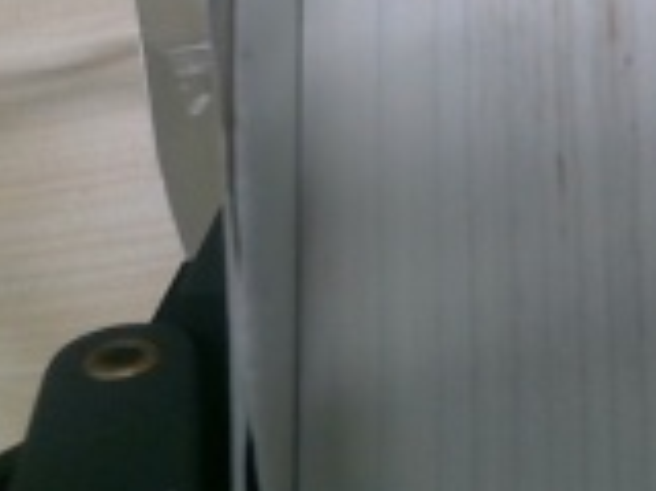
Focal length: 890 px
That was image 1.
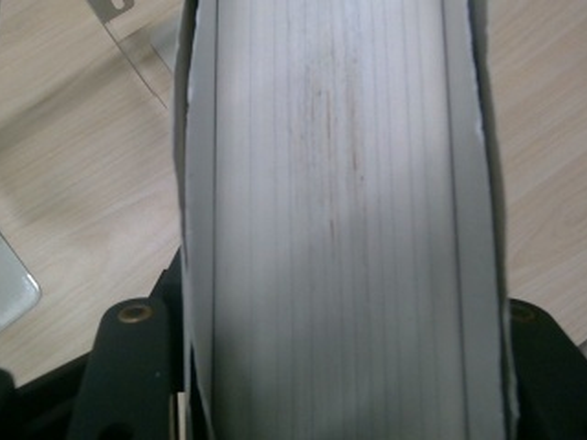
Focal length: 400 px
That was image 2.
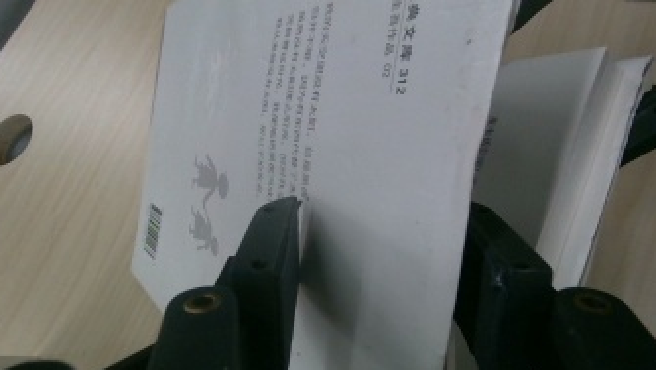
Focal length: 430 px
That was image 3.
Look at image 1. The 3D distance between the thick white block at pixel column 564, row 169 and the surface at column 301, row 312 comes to 2.2 cm.
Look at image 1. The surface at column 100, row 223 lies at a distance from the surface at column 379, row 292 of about 24.0 cm.
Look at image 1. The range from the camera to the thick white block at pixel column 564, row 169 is 6.2 cm.
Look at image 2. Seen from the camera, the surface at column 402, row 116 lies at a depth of 6.5 cm.
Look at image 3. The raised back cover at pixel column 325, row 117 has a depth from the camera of 10.6 cm.
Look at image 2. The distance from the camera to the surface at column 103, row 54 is 28.4 cm.
